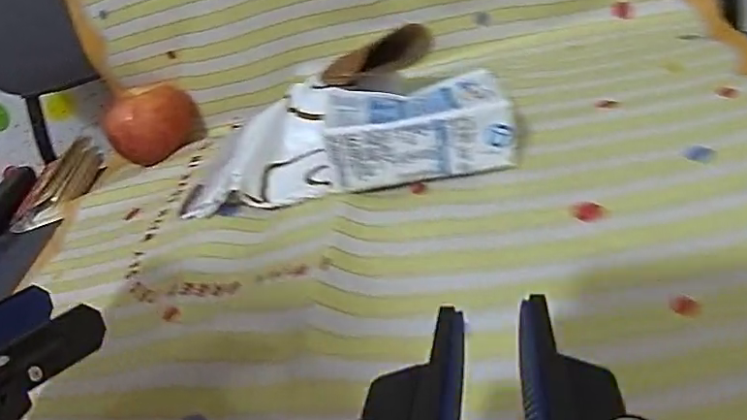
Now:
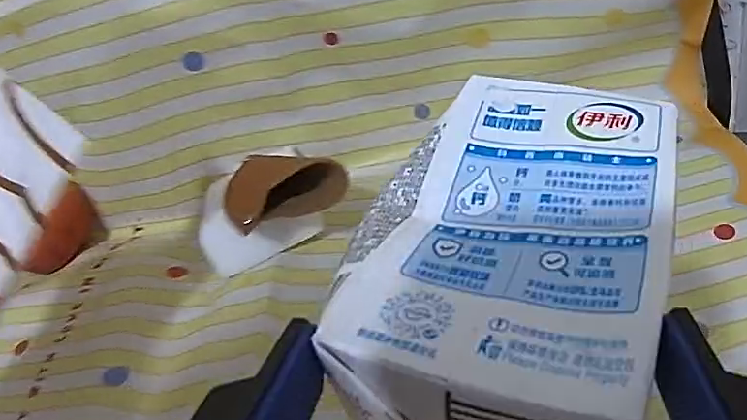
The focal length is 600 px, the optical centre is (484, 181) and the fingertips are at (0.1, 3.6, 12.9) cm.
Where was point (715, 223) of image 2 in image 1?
[720, 87]
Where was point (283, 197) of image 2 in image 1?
[378, 61]
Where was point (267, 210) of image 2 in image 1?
[365, 69]
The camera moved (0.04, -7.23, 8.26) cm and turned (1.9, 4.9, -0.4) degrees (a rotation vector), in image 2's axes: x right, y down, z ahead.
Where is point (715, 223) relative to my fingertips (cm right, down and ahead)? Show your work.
Same point in image 1: (720, 87)
Lens distortion: too large to triangulate
Estimated depth ≈ 31.1 cm
Right of the camera ≈ 12.7 cm
Down from the camera ≈ 2.3 cm
Offset = (right, down, depth) - fingertips = (12.7, 2.3, 31.1) - (0.1, 3.6, 12.9) = (12.6, -1.3, 18.2) cm
Would closing now pinch that exact spot? no
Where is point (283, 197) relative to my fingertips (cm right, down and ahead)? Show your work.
Same point in image 1: (378, 61)
Lens distortion: small
With the camera's turn undone = (378, 61) rotated by (-1.9, -4.9, 0.4) degrees = (326, 79)
Disparity in y = 79 - 197 = -118 px
Pixels from centre = 79 - 181 = -102 px
Depth = (focal length × move down - pixels from centre × move ahead) / disparity = (600 × (-7.23) - (-102) × 8.26) / (-118) = (-4338 - (-842.52)) / (-118) = -3495.48 / (-118) = 29.6 cm
Right of the camera ≈ -10.4 cm
Down from the camera ≈ 0.9 cm
Offset = (right, down, depth) - fingertips = (-10.4, 0.9, 29.6) - (0.1, 3.6, 12.9) = (-10.5, -2.7, 16.7) cm
Would closing now pinch that exact spot? no
